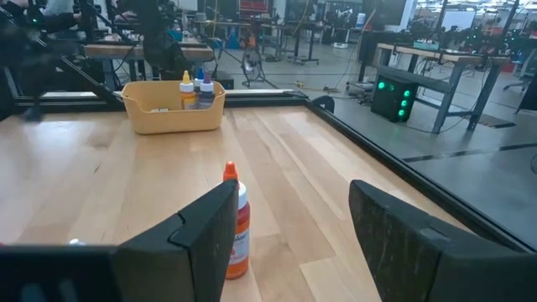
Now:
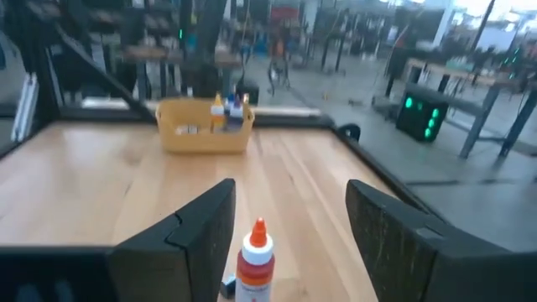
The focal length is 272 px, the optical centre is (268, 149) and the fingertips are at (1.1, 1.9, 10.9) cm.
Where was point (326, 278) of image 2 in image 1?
[307, 232]
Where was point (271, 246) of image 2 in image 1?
[244, 191]
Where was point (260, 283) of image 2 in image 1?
[236, 231]
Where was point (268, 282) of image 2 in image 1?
[245, 230]
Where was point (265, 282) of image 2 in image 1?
[242, 230]
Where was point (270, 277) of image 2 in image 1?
[247, 225]
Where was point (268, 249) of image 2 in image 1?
[242, 193]
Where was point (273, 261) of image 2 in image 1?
[248, 208]
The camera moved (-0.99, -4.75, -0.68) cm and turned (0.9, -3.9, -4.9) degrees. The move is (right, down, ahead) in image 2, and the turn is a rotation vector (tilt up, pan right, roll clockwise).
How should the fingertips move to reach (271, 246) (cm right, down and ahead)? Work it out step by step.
Match in image 1: (244, 191)
Lens distortion: small
Without the rotation = (244, 191) rotated by (-0.9, 3.9, 4.9) degrees = (259, 194)
Disparity in y = 194 - 246 = -52 px
Pixels from centre = 194 - 149 = 45 px
Depth = (focal length × move down - pixels from centre × move ahead) / disparity = (272 × (-4.75) - 45 × (-0.68)) / (-52) = (-1292 - (-30.6)) / (-52) = -1261.4 / (-52) = 24.3 cm
Right of the camera = (x - centre x) × depth / focal length = (271 - 268) × 24.3 / 272 = 0.3 cm
Down from the camera = (y - centre y) × depth / focal length = (246 - 149) × 24.3 / 272 = 8.7 cm
Offset = (right, down, depth) - fingertips = (0.3, 8.7, 24.3) - (1.1, 1.9, 10.9) = (-0.8, 6.8, 13.4) cm
Between the fingers? no
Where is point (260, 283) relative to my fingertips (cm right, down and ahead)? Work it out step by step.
Match in image 1: (236, 231)
Lens distortion: small
Without the rotation = (236, 231) rotated by (-0.9, 3.9, 4.9) degrees = (247, 233)
Disparity in y = 233 - 283 = -50 px
Pixels from centre = 233 - 149 = 84 px
Depth = (focal length × move down - pixels from centre × move ahead) / disparity = (272 × (-4.75) - 84 × (-0.68)) / (-50) = (-1292 - (-57.12)) / (-50) = -1234.88 / (-50) = 24.7 cm
Right of the camera ≈ -0.7 cm
Down from the camera ≈ 12.3 cm
Offset = (right, down, depth) - fingertips = (-0.7, 12.3, 24.7) - (1.1, 1.9, 10.9) = (-1.8, 10.4, 13.8) cm
Between the fingers? no
